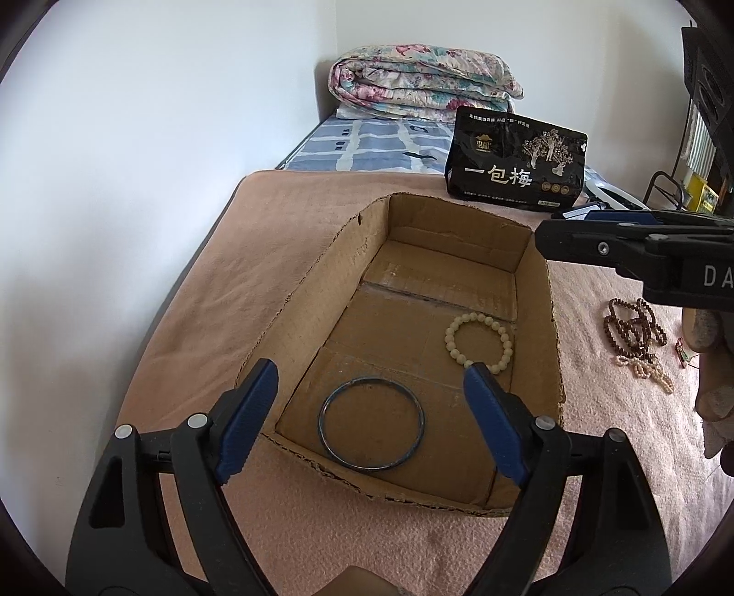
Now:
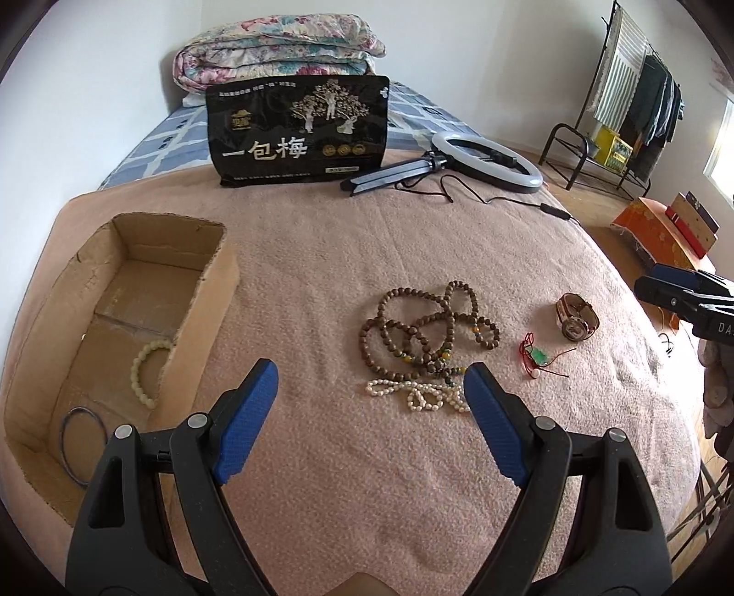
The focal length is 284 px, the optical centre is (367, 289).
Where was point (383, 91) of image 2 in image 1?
[583, 146]
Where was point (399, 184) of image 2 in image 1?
hidden
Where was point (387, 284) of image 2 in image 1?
[606, 295]
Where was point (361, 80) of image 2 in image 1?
[570, 134]
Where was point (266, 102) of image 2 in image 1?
[505, 134]
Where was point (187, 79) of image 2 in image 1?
[344, 91]
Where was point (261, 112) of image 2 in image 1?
[501, 141]
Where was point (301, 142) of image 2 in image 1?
[527, 175]
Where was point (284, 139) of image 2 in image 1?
[515, 169]
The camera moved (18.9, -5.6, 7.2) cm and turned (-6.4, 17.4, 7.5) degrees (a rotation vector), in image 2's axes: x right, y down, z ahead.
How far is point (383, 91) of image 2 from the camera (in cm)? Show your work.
In image 1: (583, 146)
Lens distortion: too large to triangulate
Depth by eye ≈ 29.8 cm
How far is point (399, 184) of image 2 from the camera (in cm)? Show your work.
In image 1: hidden, so can't triangulate
Depth by eye ≈ 40.1 cm
